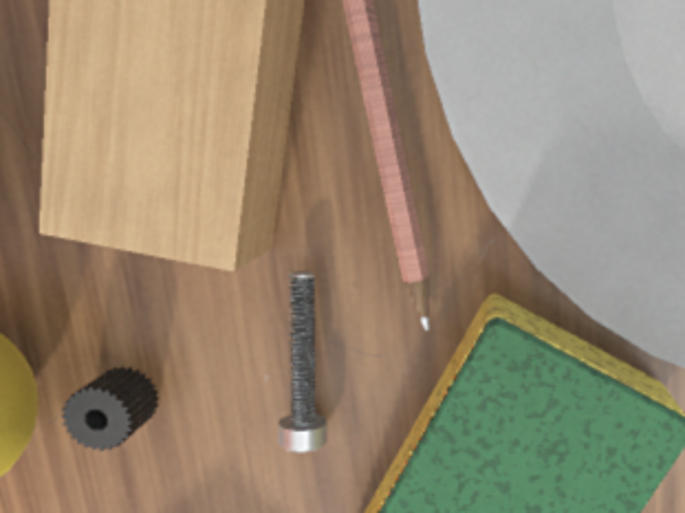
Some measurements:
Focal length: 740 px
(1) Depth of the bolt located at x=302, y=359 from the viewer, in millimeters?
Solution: 233
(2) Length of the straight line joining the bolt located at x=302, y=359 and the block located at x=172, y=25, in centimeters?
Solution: 9.8
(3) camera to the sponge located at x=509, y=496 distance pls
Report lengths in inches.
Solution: 7.9
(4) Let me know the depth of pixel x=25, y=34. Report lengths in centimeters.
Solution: 24.2
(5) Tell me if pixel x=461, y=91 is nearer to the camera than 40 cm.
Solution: Yes.
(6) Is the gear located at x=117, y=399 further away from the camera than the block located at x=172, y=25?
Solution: Yes.
